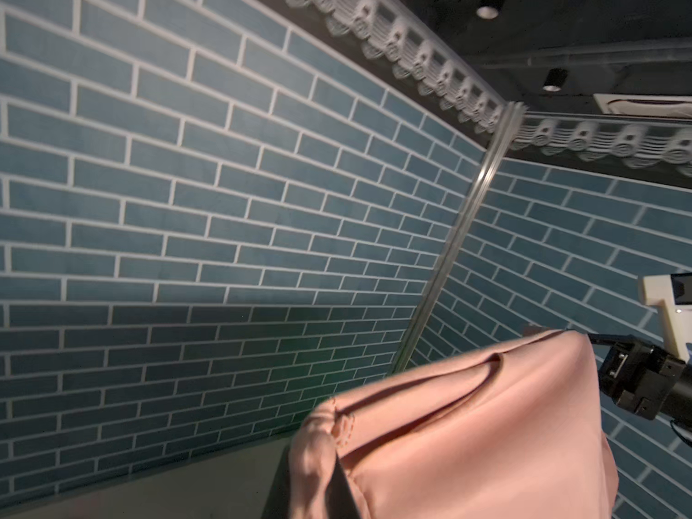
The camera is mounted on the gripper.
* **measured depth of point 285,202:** 566 mm
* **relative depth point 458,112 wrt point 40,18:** 448 mm
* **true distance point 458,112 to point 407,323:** 581 mm
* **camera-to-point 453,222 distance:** 941 mm
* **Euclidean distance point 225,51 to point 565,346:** 485 mm
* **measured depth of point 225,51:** 416 mm
